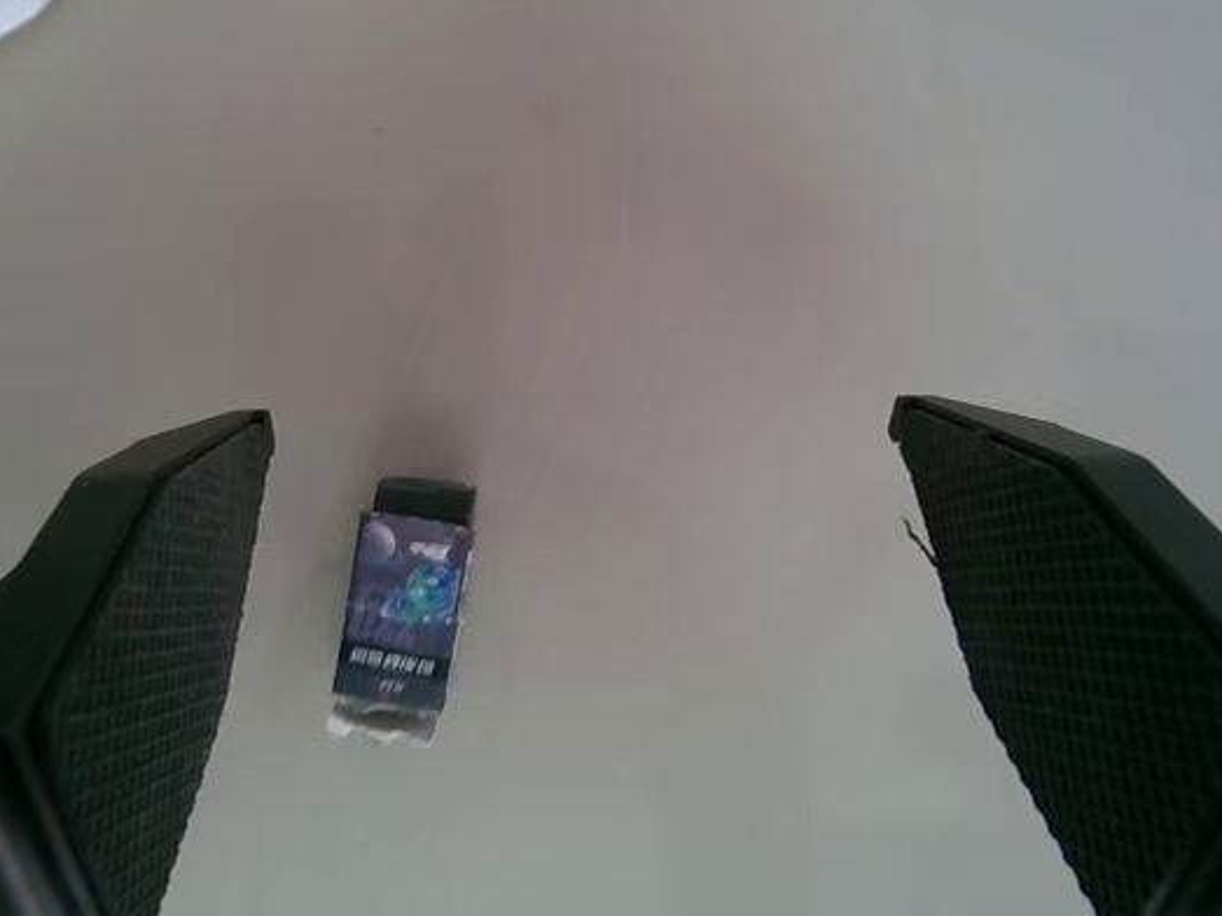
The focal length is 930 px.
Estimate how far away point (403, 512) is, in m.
0.147
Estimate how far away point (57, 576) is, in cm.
6.4
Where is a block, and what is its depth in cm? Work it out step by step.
Position in the image: (410, 613)
Edges: (381, 740), (425, 480)
Size in the image = √((425 - 381)² + (740 - 480)²) = 264 px
True size ≈ 4.1 cm
Distance = focal length × true size / size in the image = 930 × 4.1 / 264 = 14.4 cm
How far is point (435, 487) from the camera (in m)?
0.151
